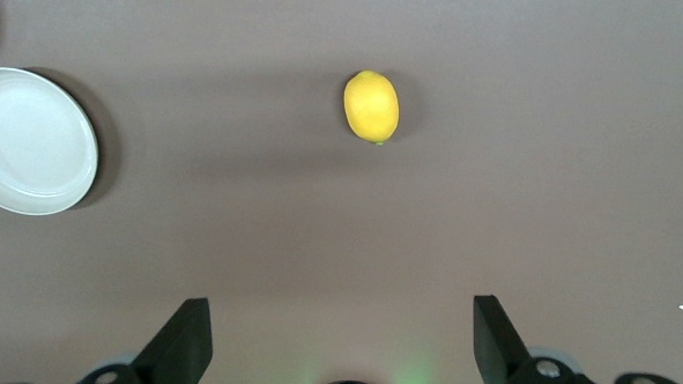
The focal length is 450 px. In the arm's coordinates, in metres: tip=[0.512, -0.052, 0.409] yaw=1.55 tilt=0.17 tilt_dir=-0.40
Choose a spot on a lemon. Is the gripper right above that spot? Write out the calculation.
Lemon: pixel (371, 100)
Where the gripper would land: (379, 106)
Gap right in the image ~ -0.009 m
Gap up in the image ~ 0.008 m
Image right, in the arm's axes = (cos(yaw), sin(yaw)) = (cos(1.55), sin(1.55)) = (0.021, 1.000)
Image up, in the arm's axes = (-sin(yaw), cos(yaw)) = (-1.000, 0.021)
Move = gap right * image right + gap up * image up = -0.009 * (0.021, 1.000) + 0.008 * (-1.000, 0.021) = (-0.008, -0.009) m
Target = tip + move = (0.512, -0.052) + (-0.008, -0.009) = (0.504, -0.061) m
Distance to move = sqrt((-0.008)**2 + (-0.009)**2) = 0.012 m
Lined up (within 0.02 m)? 0.012 < 0.02, so yes
